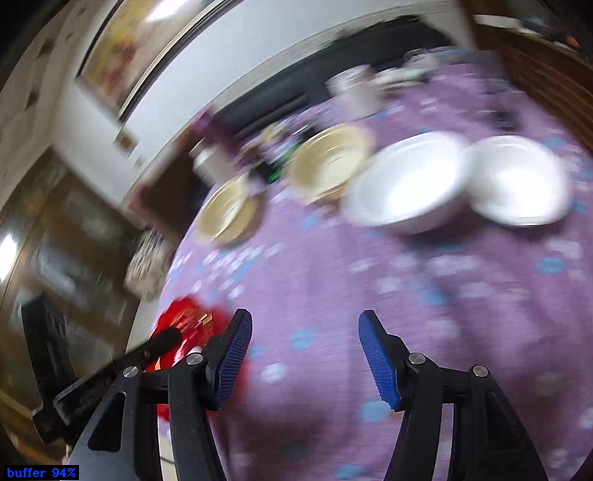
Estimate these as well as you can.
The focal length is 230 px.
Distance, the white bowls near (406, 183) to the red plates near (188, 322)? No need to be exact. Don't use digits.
three hundred seventy-four millimetres
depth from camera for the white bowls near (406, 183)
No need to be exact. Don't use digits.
two hundred seventy-two millimetres
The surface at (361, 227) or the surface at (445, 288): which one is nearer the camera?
the surface at (445, 288)
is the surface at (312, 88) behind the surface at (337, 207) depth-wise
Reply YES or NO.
YES
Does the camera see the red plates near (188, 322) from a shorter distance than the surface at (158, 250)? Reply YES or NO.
YES
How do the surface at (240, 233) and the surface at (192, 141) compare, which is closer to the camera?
the surface at (240, 233)
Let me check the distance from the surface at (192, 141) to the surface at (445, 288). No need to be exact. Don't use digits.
one thousand nine hundred thirty-seven millimetres
